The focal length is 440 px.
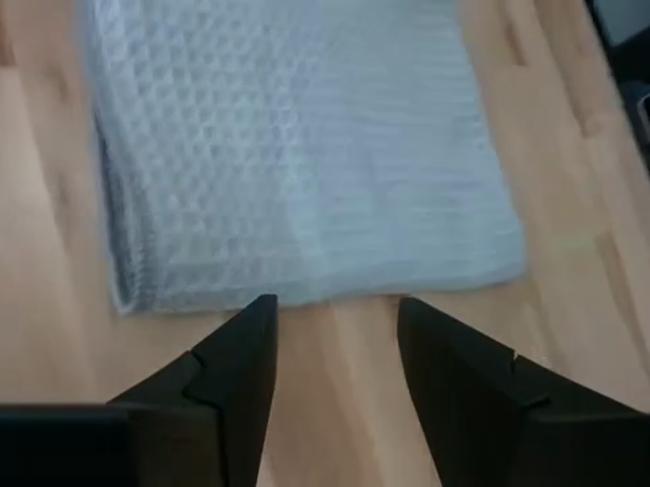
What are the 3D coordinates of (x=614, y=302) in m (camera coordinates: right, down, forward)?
(0.211, 0.043, 0.328)

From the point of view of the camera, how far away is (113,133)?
0.144 metres

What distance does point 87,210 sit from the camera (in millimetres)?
138

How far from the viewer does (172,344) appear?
14.4cm

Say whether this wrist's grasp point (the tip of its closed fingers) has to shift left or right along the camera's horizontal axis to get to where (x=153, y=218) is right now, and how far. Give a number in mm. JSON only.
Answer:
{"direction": "left", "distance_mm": 64}

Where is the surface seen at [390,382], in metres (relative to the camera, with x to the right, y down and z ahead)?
(0.028, 0.060, 0.191)

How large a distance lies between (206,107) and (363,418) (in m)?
0.137

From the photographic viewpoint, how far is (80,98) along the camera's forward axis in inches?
5.61

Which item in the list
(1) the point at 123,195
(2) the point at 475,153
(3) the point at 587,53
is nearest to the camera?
(1) the point at 123,195

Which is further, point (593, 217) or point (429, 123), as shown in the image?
point (593, 217)

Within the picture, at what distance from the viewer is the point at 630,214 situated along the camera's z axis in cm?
38.2

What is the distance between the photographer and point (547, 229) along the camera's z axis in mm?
299

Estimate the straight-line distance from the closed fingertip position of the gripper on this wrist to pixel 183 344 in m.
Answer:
0.065

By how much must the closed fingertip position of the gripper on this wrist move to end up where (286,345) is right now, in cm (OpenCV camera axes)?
(-2.0, 1.9, 5.8)

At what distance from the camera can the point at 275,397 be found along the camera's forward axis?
0.159 meters

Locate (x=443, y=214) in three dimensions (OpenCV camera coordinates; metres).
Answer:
(0.061, -0.015, 0.231)

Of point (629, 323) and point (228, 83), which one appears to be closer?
point (228, 83)

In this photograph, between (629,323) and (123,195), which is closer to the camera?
(123,195)

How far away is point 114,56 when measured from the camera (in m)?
0.149

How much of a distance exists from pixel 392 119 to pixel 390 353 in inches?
4.59

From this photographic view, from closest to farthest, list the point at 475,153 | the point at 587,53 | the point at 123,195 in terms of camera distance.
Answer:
the point at 123,195 < the point at 475,153 < the point at 587,53

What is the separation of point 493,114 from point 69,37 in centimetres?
24.9

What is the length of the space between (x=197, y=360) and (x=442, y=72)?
0.776 feet

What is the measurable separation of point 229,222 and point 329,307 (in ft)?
0.184

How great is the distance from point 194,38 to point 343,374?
0.480 ft

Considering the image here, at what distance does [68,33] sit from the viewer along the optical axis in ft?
0.477

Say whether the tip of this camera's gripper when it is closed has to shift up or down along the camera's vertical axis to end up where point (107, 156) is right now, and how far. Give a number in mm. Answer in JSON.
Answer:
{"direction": "up", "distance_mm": 50}
